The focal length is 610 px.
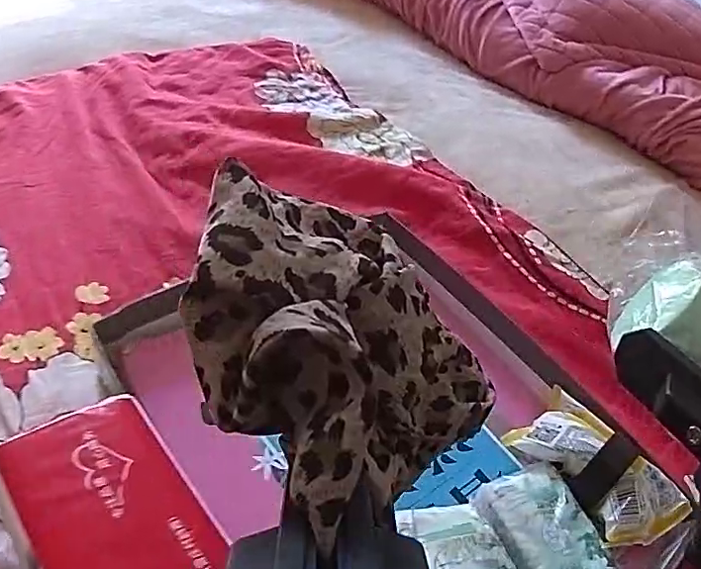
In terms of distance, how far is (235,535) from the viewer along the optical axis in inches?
10.96

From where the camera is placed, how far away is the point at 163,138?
50.8 cm

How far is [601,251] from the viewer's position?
50.3 cm

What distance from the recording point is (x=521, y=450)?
333 millimetres

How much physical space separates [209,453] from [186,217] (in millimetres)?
207

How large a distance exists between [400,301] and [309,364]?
3.7 cm

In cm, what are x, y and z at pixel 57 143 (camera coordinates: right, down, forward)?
(-26.8, -13.4, 50.6)

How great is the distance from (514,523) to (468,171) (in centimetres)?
37.0

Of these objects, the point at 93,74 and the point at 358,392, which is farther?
the point at 93,74

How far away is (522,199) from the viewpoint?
542 mm

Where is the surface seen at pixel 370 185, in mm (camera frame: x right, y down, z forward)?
(17, -80, 489)

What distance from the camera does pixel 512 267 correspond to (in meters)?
0.454

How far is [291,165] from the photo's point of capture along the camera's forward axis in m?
0.493

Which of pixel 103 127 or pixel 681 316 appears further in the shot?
pixel 103 127

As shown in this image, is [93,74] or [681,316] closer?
[681,316]

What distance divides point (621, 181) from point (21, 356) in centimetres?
58.7

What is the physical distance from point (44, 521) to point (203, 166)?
35.1 cm

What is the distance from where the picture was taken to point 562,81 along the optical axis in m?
0.690

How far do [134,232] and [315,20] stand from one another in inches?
20.89

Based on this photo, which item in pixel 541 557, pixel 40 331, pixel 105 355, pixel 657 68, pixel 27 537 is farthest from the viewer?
pixel 657 68

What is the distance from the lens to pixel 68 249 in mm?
409

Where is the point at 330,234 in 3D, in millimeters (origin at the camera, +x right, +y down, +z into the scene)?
(-5, -11, 137)

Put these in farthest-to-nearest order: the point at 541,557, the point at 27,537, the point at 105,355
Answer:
1. the point at 105,355
2. the point at 541,557
3. the point at 27,537
